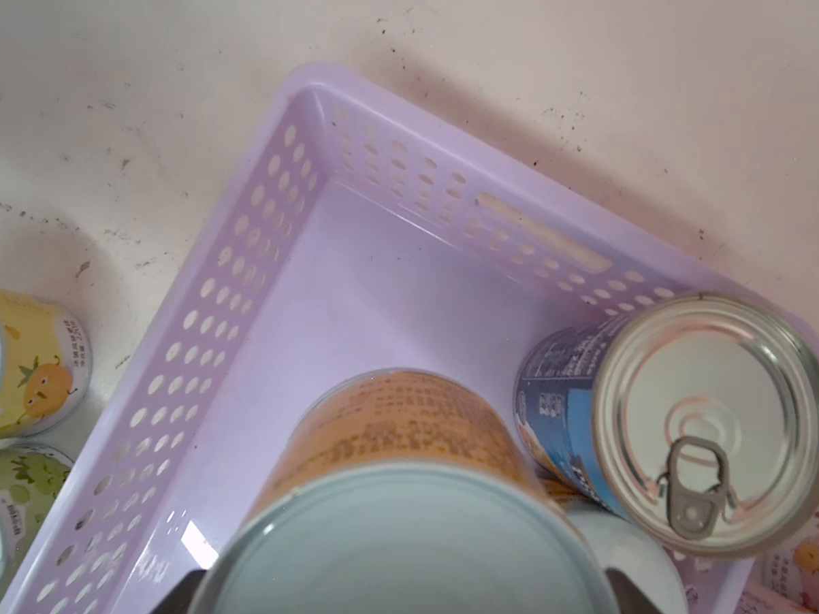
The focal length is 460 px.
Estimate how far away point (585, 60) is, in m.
0.29
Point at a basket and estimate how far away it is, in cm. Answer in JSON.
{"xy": [388, 245], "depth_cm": 27.2}
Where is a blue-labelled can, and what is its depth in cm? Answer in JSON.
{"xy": [674, 407], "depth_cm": 16.2}
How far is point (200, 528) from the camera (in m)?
0.25
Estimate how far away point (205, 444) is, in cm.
25.8
